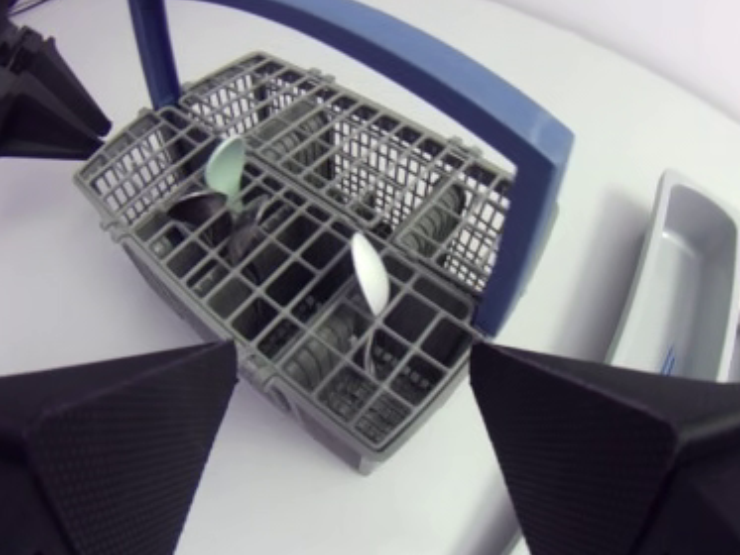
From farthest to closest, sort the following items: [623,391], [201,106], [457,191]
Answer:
[201,106]
[457,191]
[623,391]

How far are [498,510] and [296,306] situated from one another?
18.0cm

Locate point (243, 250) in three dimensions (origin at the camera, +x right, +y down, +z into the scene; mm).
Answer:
(-53, -11, 184)

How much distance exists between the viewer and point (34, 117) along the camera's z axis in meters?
0.185

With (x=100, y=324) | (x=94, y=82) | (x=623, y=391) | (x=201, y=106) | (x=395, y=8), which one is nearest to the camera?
(x=623, y=391)

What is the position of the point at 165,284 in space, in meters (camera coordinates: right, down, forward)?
(-0.087, 0.004, 0.180)

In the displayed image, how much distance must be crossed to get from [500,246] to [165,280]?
13.6 cm

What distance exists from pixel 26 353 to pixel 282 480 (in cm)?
22.1

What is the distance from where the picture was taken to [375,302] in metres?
0.170

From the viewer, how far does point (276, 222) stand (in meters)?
0.196

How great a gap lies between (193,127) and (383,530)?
9.87 inches

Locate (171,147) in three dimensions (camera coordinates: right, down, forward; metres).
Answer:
(-0.106, -0.068, 0.217)

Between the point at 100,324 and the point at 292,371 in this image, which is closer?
the point at 292,371

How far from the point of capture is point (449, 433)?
26.5 centimetres

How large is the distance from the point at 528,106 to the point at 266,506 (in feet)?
0.805

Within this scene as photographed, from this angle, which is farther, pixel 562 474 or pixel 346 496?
pixel 346 496

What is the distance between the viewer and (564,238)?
0.344 metres

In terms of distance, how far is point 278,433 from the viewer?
0.860ft

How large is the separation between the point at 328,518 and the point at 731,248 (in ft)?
1.177

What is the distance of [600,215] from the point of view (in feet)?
1.177

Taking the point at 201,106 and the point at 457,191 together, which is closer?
the point at 457,191

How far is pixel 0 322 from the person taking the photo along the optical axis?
28.2 cm

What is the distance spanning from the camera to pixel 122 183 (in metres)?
0.207
